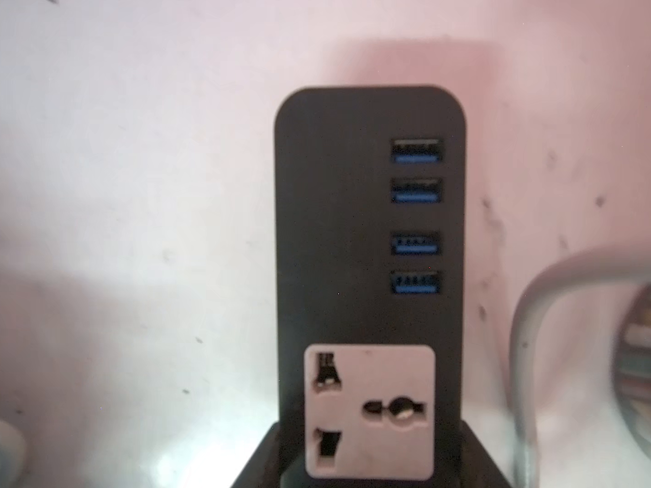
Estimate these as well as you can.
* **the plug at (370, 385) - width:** 3 centimeters
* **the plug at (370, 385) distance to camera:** 8 centimeters
